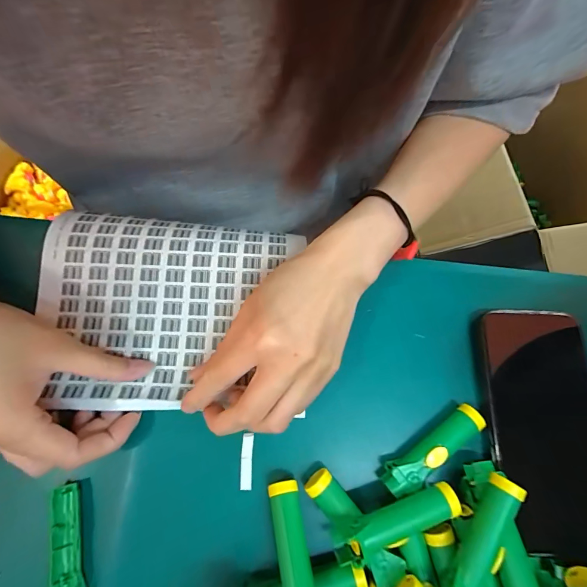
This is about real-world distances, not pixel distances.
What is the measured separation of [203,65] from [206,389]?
0.187 meters

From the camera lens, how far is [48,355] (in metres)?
0.209

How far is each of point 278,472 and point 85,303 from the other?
193mm

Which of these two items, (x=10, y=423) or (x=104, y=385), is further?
(x=104, y=385)

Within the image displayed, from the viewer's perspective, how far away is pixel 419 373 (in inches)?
10.79

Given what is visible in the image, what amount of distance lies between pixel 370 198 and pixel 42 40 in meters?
0.203

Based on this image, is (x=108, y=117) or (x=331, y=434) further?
(x=331, y=434)

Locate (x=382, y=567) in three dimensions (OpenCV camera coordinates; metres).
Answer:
(0.055, 0.170, 0.213)

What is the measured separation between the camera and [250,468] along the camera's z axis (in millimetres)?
241

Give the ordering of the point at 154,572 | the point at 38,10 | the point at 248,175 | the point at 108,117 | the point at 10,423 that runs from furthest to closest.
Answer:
1. the point at 248,175
2. the point at 154,572
3. the point at 108,117
4. the point at 10,423
5. the point at 38,10

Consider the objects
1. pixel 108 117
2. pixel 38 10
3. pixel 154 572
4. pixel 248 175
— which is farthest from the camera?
pixel 248 175

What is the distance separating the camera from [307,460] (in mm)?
250

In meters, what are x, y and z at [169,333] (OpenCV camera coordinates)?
(-0.095, 0.030, 0.263)

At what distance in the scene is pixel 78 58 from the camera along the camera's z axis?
182mm

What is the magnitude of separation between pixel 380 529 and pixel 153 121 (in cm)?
28.6

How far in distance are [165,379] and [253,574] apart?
0.141 metres

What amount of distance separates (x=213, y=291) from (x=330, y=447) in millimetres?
148

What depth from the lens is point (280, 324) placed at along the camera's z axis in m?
0.194

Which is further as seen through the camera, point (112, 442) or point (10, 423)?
point (112, 442)

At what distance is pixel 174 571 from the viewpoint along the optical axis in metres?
0.236

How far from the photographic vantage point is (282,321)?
19.5 cm

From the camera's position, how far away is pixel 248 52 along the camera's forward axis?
17.8 cm

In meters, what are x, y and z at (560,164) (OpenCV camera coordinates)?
(0.595, -0.288, 0.763)
